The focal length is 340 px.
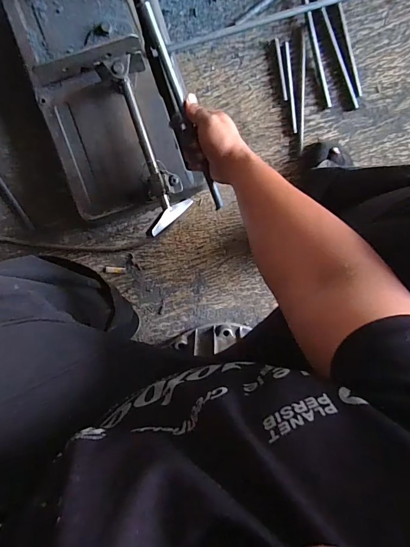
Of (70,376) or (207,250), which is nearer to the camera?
(70,376)

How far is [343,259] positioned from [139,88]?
489 millimetres

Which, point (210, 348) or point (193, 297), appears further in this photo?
point (193, 297)

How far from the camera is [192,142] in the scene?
48.7 centimetres

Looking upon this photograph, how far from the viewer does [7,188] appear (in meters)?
0.691

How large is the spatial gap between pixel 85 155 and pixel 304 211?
17.75 inches

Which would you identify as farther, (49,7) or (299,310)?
(49,7)

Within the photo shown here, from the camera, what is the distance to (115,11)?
22.55 inches

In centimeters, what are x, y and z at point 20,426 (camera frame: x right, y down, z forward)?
(-17.7, 14.6, 32.9)

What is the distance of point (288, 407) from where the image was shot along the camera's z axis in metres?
0.209

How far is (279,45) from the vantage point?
2.125 ft

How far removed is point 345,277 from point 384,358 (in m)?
0.090

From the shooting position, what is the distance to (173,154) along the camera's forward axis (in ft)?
1.986

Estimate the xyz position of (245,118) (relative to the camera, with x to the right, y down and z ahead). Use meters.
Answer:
(0.080, -0.304, 0.677)

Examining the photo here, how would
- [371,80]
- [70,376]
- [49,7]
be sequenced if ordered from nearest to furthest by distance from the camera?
[70,376], [49,7], [371,80]

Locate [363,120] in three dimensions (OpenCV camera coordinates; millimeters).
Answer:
(312, -300, 678)

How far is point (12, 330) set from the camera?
0.346 meters

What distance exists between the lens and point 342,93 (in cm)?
66.3

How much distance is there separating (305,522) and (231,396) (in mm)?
98

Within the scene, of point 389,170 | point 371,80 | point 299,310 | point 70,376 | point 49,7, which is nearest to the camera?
point 299,310

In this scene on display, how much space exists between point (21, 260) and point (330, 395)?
1.612 feet

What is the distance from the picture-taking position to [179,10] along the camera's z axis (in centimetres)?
64.4

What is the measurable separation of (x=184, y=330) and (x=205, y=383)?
46.5 cm
